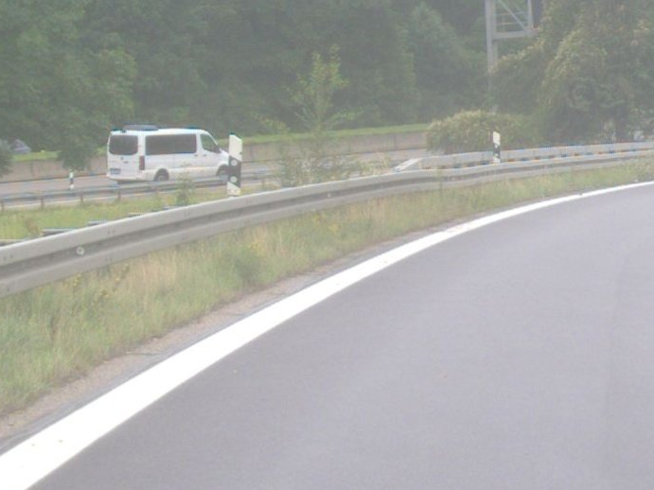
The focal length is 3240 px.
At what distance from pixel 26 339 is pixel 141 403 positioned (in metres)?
1.14

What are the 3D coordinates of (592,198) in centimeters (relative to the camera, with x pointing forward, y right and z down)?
(6047, 496, -87)

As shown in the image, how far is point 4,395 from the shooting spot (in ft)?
53.4

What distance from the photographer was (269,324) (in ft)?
77.7

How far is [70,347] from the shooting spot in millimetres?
19091

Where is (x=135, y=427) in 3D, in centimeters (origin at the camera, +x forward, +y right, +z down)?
(1603, -94, 89)

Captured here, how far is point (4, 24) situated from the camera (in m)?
51.0

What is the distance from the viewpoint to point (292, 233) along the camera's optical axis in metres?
31.6

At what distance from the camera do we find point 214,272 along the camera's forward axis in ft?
85.5

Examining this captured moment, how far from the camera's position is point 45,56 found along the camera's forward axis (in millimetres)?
51567

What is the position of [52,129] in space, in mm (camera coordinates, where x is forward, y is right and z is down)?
(54376, -4590, -1927)

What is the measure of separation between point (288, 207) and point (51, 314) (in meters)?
11.9

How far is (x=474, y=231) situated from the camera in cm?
4242

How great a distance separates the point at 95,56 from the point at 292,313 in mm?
31477

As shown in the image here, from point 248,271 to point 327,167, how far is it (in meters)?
12.5

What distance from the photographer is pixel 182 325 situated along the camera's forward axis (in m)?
21.9

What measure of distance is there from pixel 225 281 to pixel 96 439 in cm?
1010

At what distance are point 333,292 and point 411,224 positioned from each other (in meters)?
12.5
